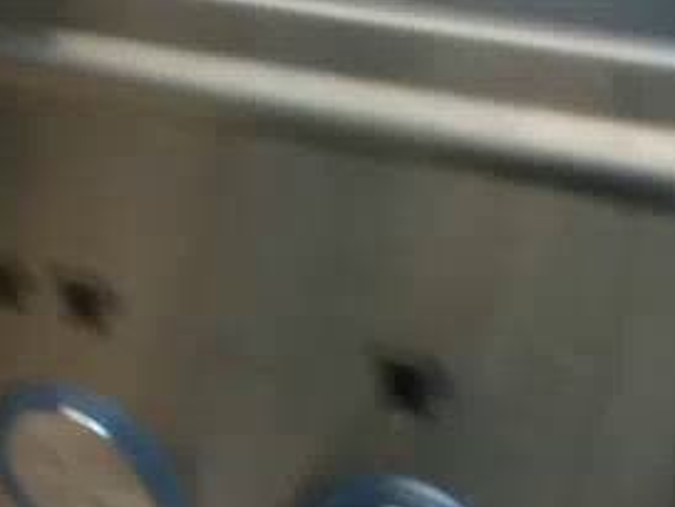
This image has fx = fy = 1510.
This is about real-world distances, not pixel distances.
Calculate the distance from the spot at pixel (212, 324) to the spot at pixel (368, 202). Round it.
Approx. 0.02 m
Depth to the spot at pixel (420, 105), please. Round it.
Approx. 0.09 m
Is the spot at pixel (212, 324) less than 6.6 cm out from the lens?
No
